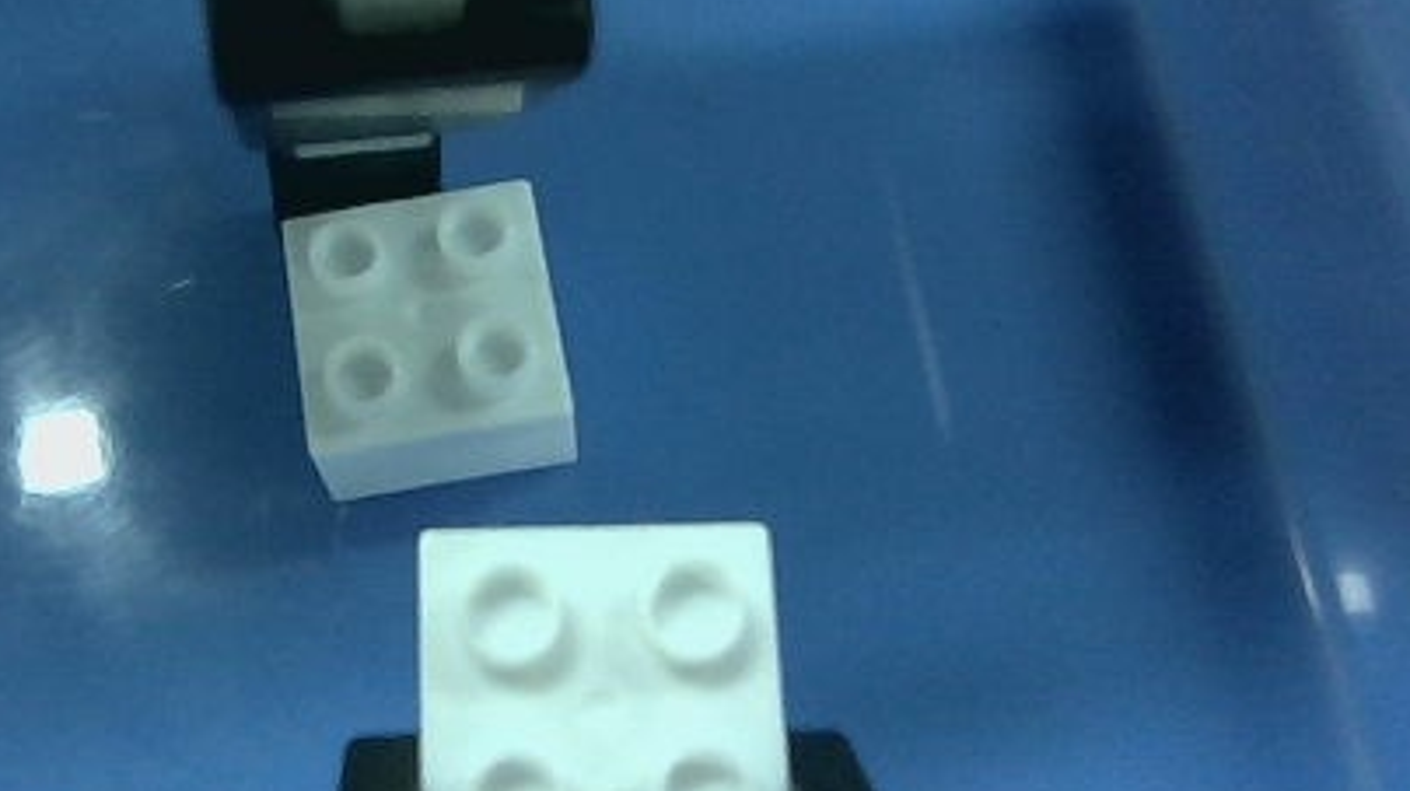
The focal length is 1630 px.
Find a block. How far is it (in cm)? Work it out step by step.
Location: (603, 733)
Edge pixels: (422, 718), (783, 711)
Size in pixels = sqrt((783 - 422)^2 + (718 - 711)^2) = 361 px
Actual size ≈ 3.1 cm
Depth = focal length * actual size / size in pixels = 1630 * 3.1 / 361 = 14.0 cm
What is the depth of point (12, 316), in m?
0.227
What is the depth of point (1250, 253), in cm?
20.9
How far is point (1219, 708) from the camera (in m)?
0.191
